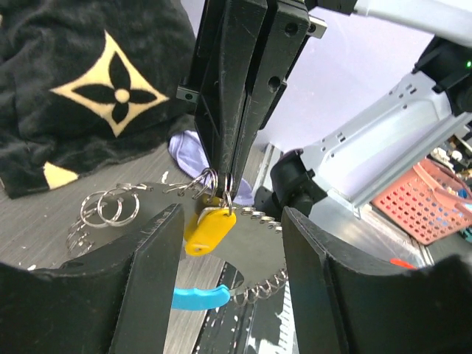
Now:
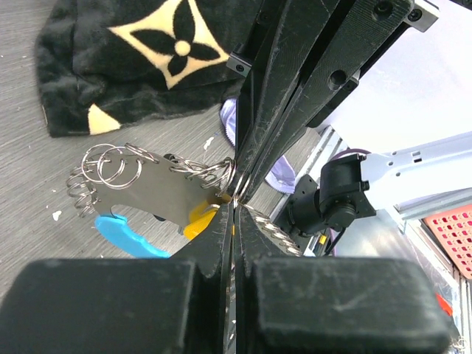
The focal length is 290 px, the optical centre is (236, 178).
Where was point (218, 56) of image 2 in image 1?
[155, 98]
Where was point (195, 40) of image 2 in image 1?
[132, 87]
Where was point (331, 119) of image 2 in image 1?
[269, 137]
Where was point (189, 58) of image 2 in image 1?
[130, 104]
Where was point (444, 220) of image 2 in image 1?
[388, 198]
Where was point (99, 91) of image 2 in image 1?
[51, 148]
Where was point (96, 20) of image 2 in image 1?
[37, 85]
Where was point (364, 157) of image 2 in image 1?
[301, 151]
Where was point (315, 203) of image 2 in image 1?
[275, 204]
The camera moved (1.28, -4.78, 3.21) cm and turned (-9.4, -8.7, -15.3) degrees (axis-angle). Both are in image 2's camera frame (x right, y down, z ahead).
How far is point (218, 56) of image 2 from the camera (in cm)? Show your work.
In image 1: (155, 98)
Lens distortion: small
Without the rotation = (155, 98) rotated by (9.4, 8.7, 15.3) degrees = (228, 33)
Disparity in y = 33 − 56 = -23 px
Pixels from centre = 33 − 178 = -145 px
Depth = (focal length × move down − pixels from centre × move ahead) / disparity = (290 × (-4.78) − (-145) × 3.21) / (-23) = (-1386.2 − (-465.45)) / (-23) = -920.75 / (-23) = 40.0 cm
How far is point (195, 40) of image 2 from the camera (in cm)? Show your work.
In image 1: (132, 87)
Lens distortion: small
Without the rotation = (132, 87) rotated by (9.4, 8.7, 15.3) degrees = (208, 16)
Disparity in y = 16 − 40 = -24 px
Pixels from centre = 16 − 178 = -162 px
Depth = (focal length × move down − pixels from centre × move ahead) / disparity = (290 × (-4.78) − (-162) × 3.21) / (-24) = (-1386.2 − (-520.02)) / (-24) = -866.18 / (-24) = 36.1 cm
